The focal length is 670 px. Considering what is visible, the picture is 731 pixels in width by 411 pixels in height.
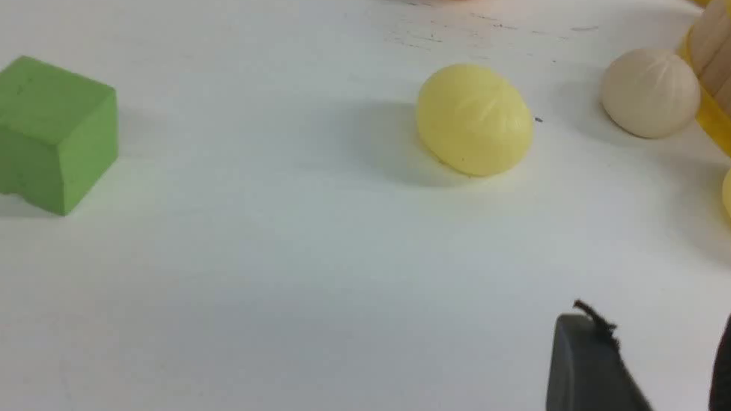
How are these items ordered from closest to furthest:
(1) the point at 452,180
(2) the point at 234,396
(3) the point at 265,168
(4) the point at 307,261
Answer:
(2) the point at 234,396
(4) the point at 307,261
(3) the point at 265,168
(1) the point at 452,180

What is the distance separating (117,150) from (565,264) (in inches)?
7.14

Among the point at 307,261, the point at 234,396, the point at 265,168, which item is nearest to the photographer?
the point at 234,396

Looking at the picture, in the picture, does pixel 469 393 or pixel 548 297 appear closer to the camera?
pixel 469 393

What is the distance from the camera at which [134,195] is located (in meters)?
0.249

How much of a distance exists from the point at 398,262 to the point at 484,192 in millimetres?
63

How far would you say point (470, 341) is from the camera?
0.240m

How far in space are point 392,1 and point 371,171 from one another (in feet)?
0.478

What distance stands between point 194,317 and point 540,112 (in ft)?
0.699

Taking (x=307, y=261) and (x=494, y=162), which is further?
(x=494, y=162)

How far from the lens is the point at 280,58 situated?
0.327 meters

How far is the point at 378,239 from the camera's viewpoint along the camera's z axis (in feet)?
0.861

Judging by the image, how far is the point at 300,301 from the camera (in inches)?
9.23

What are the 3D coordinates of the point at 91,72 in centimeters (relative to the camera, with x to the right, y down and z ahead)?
(-11.4, -5.6, 28.9)

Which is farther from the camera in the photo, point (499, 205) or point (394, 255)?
point (499, 205)

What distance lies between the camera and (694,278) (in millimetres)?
291

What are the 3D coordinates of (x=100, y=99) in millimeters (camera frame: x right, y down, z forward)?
(-88, -36, 231)

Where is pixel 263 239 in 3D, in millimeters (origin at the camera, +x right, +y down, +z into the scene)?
(-37, 12, 250)

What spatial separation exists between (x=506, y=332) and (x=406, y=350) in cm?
4.1

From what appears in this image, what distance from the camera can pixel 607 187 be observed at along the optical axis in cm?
32.0

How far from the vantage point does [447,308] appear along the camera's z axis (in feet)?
0.812

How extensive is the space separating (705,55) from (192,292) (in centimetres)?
32.4

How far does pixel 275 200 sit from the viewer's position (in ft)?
0.865
